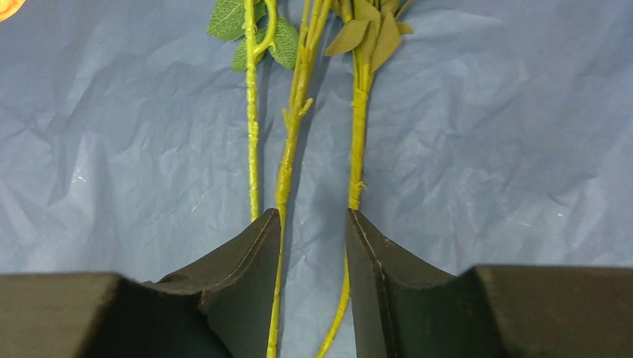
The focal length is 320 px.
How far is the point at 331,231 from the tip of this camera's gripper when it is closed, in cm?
4.1

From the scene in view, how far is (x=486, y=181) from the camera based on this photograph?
16.3cm

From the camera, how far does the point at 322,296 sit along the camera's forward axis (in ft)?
0.61

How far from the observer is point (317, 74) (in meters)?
0.18

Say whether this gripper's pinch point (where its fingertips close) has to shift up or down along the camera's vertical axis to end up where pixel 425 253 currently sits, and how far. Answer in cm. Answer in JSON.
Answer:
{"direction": "down", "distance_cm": 2.4}

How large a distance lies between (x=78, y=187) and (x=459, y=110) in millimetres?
248

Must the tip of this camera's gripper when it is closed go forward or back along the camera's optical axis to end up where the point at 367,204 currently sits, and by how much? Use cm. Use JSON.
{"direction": "forward", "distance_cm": 3.0}

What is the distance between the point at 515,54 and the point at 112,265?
27.5cm

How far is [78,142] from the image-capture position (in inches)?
8.65

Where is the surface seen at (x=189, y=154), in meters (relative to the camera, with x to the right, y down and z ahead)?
(-0.079, -0.015, 0.203)

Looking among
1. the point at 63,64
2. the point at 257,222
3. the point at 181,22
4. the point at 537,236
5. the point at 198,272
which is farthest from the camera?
the point at 63,64

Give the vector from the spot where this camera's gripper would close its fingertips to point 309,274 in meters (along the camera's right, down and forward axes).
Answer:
(0.004, 0.040, 0.039)

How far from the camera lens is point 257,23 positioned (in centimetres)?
18.6

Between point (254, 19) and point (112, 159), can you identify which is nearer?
point (254, 19)

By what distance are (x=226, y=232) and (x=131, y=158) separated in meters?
0.08

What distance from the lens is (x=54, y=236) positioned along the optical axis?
0.22 meters

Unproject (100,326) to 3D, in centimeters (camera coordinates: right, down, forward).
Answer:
(-2.1, 1.5, 3.2)

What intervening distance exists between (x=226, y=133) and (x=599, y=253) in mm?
204

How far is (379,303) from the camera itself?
6.8 centimetres

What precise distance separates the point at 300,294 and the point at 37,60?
9.92 inches

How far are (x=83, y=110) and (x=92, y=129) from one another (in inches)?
0.64

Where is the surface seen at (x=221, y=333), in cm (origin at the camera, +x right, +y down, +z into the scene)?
(-1.7, 2.9, 6.0)

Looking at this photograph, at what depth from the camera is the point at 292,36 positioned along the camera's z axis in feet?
0.58

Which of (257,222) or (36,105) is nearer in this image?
(257,222)

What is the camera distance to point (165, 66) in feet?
0.69

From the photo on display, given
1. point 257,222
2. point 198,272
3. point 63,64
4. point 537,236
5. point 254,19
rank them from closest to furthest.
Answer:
point 198,272 → point 257,222 → point 537,236 → point 254,19 → point 63,64

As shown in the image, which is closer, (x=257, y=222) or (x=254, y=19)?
(x=257, y=222)
